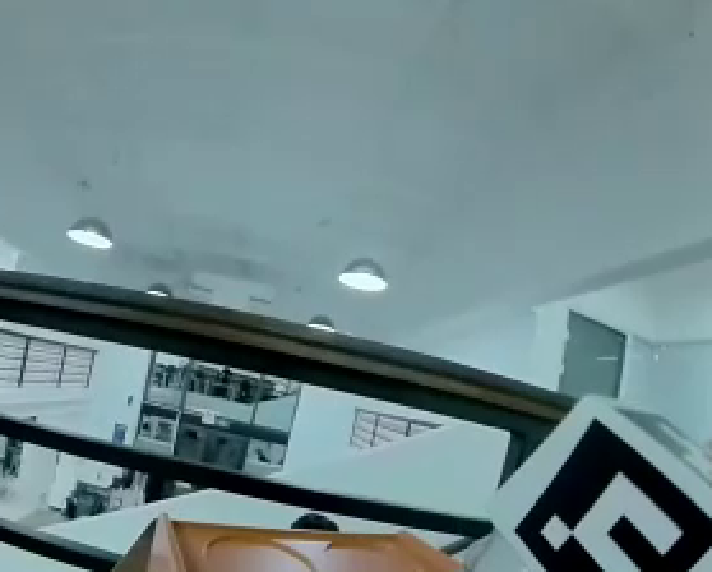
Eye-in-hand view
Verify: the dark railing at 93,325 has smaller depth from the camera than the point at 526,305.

yes

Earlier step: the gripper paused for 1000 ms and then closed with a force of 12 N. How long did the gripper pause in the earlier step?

1000 ms

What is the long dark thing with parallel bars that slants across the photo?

It is a railing.

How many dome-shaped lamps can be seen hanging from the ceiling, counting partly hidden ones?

There are four lamps.

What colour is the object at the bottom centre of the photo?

It is orange-brown.

